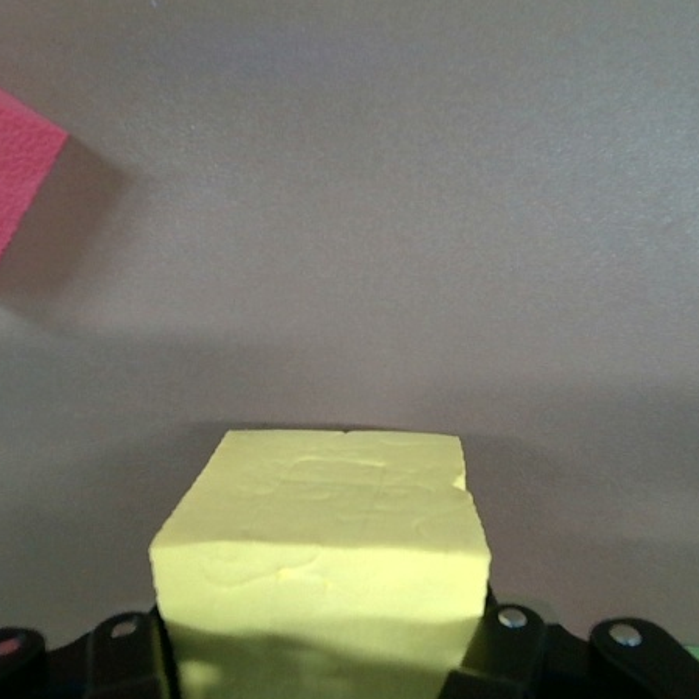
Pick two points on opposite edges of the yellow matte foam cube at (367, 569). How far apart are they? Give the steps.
Physical span ≈ 5.9 cm
Endpoints: (153, 569), (488, 569)
Apparent span = 488 - 153 = 335 px
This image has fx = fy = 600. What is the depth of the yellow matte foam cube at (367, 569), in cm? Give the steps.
Depth = focal length * physical span / apparent span = 600 * 5.9 / 335 = 10.6 cm
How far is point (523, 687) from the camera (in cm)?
8.8
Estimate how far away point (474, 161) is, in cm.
18.6
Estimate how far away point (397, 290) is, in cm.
19.1
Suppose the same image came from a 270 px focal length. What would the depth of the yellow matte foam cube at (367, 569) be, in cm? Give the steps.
Depth = focal length * physical span / apparent span = 270 * 5.9 / 335 = 4.8 cm
